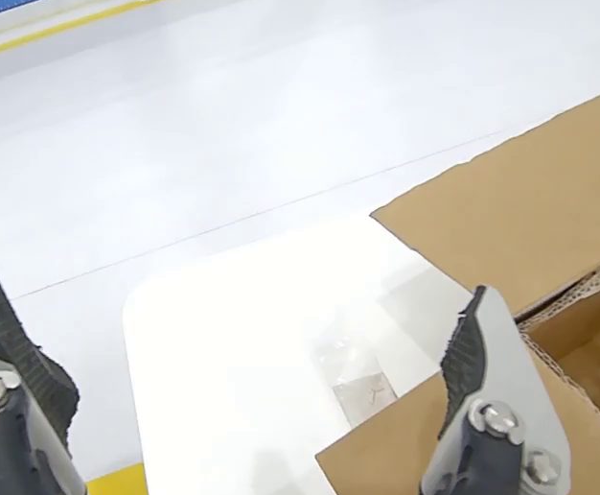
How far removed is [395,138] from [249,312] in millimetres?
1279

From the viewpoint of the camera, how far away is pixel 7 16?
7.538ft

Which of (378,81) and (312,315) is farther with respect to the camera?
(378,81)

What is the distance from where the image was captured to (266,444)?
36.3 cm

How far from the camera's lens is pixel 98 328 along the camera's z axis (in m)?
1.166

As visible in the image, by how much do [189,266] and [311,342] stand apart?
0.505 ft

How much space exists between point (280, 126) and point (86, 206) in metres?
0.730

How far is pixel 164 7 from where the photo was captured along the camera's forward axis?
92.88 inches

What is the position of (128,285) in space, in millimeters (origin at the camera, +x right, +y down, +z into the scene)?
(-482, 107, 1254)

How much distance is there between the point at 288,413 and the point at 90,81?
2031 mm

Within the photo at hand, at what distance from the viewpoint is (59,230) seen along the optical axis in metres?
1.396

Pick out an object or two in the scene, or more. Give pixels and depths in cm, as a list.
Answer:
- tabletop (220, 365): 40.7 cm

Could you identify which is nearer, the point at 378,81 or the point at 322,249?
the point at 322,249

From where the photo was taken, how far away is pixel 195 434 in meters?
0.368

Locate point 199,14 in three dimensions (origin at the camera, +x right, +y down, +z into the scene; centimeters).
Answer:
(-49.3, -115.4, 226.9)

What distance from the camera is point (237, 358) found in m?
0.412

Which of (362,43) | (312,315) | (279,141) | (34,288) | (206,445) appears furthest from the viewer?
(362,43)

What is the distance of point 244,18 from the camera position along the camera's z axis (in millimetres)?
2205
